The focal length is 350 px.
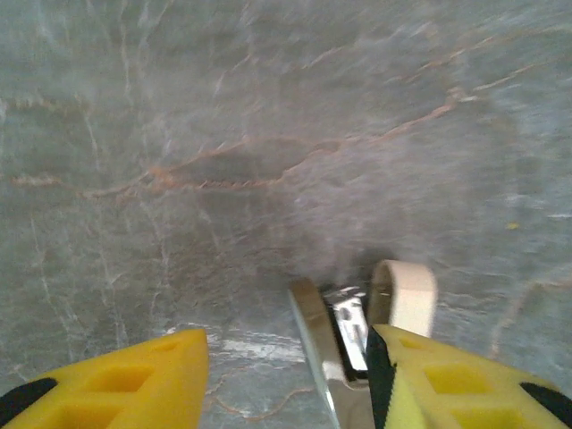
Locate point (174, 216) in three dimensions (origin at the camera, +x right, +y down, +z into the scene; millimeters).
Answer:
(-41, 1, 133)

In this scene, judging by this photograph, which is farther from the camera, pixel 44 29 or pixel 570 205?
pixel 570 205

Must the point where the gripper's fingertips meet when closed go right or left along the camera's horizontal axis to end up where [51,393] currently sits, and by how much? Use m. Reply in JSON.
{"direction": "left", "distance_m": 0.042}

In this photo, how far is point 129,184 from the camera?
0.130m

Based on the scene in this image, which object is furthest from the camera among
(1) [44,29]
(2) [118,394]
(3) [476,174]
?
(3) [476,174]

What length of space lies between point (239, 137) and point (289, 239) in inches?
1.74

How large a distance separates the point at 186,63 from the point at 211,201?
0.170 feet

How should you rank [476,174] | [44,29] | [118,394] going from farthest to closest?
1. [476,174]
2. [44,29]
3. [118,394]

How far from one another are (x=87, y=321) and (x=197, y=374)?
2.78 inches

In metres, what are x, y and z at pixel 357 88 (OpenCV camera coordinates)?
(0.030, -0.051, 0.139)

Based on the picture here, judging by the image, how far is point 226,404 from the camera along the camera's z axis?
0.473ft

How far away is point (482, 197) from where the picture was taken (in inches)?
6.01

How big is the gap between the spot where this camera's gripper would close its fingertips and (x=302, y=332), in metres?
0.048

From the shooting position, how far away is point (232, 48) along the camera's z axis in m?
0.130

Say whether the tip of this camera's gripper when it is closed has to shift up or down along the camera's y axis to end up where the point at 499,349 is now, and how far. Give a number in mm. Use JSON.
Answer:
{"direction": "down", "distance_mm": 28}

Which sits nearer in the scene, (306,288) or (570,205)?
(306,288)

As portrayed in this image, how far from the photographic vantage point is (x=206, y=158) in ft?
0.436

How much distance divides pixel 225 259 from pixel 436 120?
104 millimetres

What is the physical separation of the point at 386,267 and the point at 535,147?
0.091 m

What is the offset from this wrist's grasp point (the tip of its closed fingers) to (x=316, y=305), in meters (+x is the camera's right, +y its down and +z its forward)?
(0.011, -0.002, 0.033)

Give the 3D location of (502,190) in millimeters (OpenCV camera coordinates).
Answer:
(98, -11, 154)

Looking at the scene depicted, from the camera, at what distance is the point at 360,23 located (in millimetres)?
137

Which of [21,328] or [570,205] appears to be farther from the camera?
[570,205]

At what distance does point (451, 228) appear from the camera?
15.2cm

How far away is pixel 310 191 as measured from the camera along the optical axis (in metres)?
0.141

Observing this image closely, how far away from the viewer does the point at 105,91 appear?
0.125 meters

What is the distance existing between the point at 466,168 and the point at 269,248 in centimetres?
9.1
